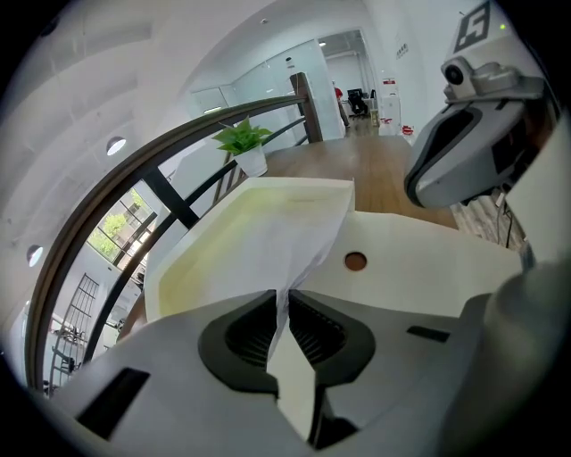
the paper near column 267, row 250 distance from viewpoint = 20.4 cm
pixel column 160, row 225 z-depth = 34.6 cm
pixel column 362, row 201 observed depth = 20.9 cm
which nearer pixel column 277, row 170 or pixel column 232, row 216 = Pixel column 232, row 216
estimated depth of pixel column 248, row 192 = 26.0 cm
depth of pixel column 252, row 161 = 40.8 cm
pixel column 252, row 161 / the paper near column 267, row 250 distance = 33.3 cm
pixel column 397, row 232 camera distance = 14.3 cm
